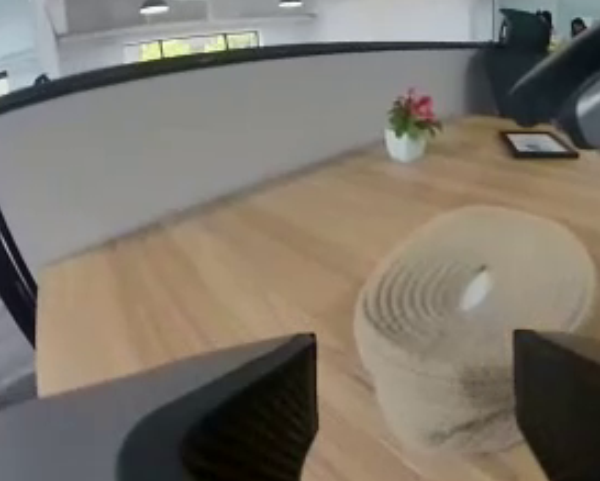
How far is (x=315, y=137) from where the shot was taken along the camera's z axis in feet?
2.42

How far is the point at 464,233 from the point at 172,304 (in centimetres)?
33.0

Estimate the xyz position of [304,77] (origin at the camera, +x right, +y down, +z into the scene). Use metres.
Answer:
(-0.006, -0.342, 0.670)

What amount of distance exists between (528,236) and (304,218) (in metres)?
0.35

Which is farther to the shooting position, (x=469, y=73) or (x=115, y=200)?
(x=469, y=73)

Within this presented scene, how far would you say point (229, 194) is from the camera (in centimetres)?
67.2

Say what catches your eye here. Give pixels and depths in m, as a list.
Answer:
- grey partition [212, 152]: 0.628 m
- small pale knob [473, 284]: 0.232 m

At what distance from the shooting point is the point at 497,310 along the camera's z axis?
20.7cm

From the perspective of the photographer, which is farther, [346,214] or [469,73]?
[469,73]

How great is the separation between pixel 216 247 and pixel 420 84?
2.487 feet

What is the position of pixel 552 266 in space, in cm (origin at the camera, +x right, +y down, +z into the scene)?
(19.0, 2.8, 20.7)

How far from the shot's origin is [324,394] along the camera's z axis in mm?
264

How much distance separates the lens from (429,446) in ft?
0.64

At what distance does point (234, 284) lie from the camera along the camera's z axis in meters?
0.42

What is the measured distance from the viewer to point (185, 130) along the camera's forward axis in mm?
588

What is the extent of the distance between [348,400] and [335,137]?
632 mm

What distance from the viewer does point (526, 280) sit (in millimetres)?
212

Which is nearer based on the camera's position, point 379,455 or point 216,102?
point 379,455
